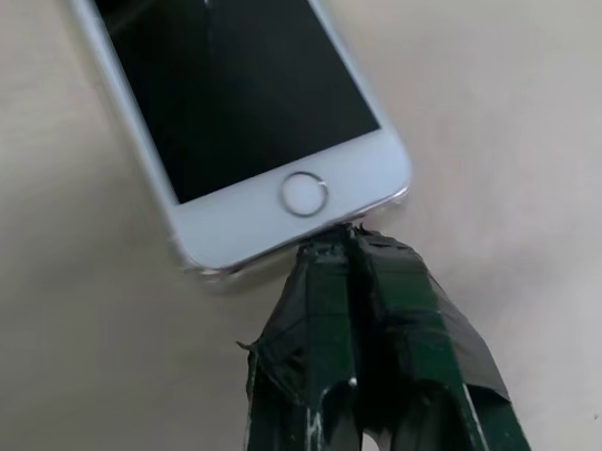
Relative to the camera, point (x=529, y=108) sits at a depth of 12.7 cm.
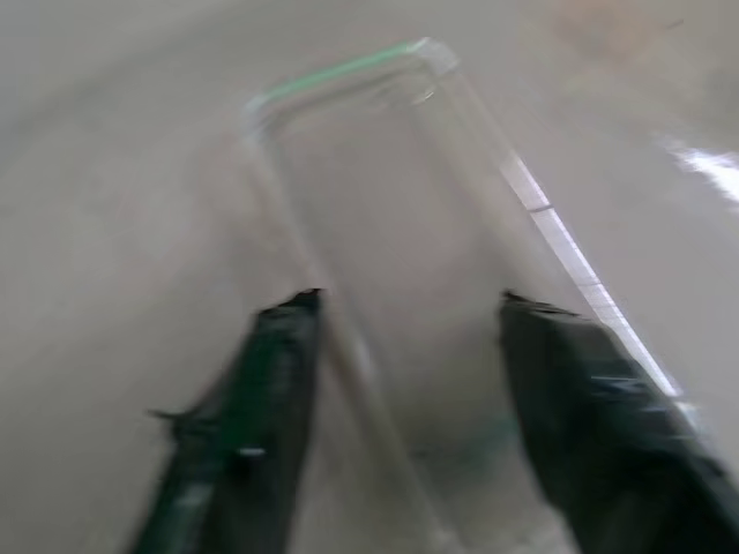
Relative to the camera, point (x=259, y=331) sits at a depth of 7.6 cm.
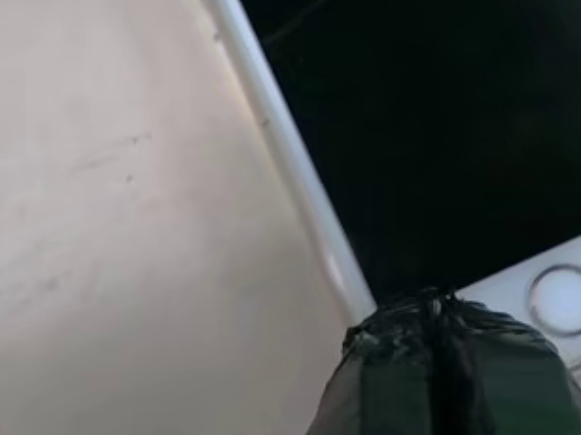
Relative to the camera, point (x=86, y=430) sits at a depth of 10.8 cm.
